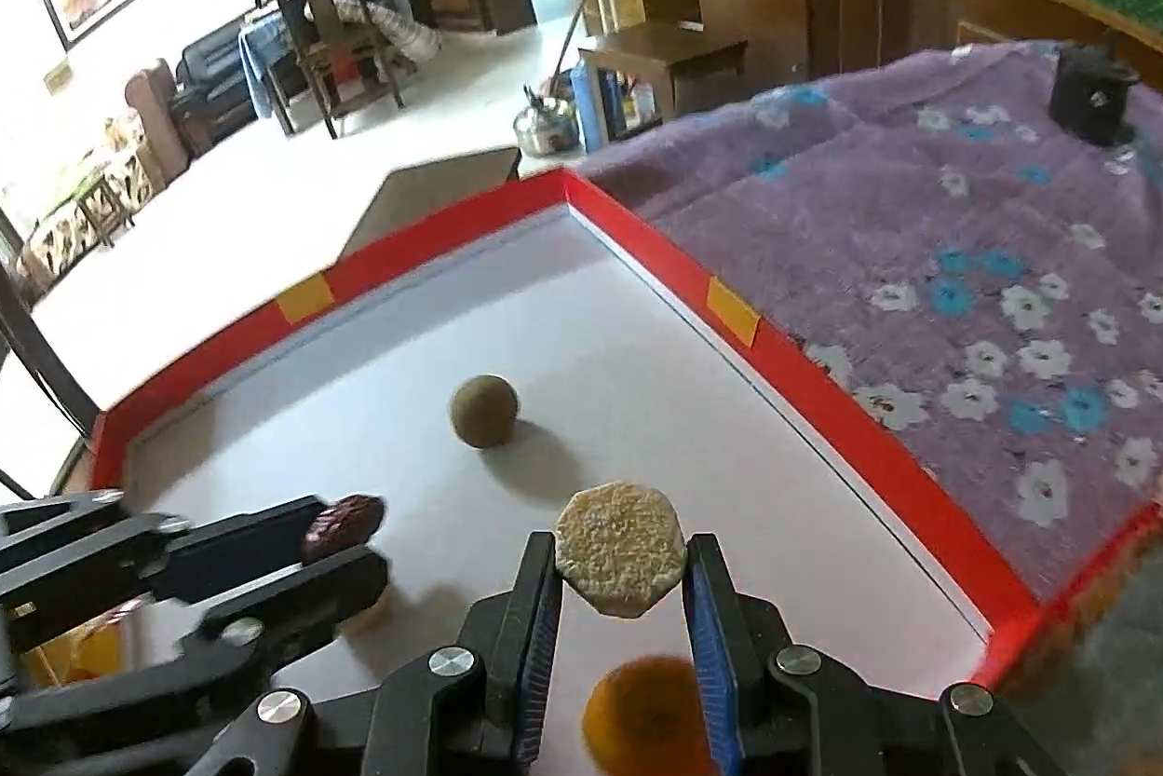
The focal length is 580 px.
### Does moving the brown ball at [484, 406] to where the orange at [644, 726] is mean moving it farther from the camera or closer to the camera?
closer

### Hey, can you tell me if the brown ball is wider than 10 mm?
yes

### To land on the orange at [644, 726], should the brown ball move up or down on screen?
down

